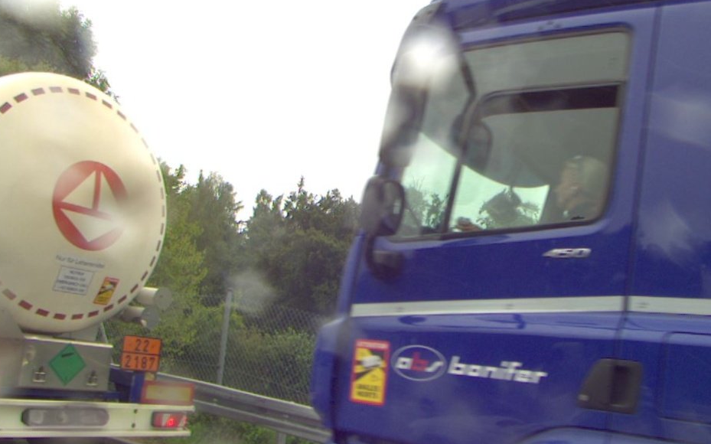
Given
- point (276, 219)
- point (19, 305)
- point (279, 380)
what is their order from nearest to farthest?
point (19, 305), point (279, 380), point (276, 219)

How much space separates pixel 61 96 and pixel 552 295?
478 centimetres

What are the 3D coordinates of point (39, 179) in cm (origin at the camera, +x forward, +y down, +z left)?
(585, -29, 238)

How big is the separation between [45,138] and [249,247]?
68.6 metres

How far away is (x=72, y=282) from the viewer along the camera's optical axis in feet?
20.1

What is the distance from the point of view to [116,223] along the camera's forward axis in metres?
6.31

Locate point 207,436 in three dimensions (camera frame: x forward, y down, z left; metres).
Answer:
(8.68, 2.43, 1.74)

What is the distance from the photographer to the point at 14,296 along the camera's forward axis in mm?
5834

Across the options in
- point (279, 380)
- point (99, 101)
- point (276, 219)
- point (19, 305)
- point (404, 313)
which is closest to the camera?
point (404, 313)

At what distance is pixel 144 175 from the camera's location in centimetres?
667

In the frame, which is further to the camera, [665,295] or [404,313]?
[404,313]

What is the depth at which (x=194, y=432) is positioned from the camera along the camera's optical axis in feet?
28.6

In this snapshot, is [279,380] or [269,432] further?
[279,380]

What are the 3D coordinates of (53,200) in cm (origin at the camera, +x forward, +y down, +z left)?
(592, -14, 231)

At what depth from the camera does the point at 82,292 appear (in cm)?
623

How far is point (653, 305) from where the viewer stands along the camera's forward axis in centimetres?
243

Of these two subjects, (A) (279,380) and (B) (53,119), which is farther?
(A) (279,380)

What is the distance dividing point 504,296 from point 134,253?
4571 millimetres

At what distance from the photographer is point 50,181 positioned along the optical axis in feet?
19.4

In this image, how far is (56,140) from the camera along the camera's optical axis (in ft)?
19.7

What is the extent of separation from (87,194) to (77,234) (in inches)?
12.5

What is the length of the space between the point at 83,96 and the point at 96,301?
160 centimetres

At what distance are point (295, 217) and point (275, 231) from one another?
838cm
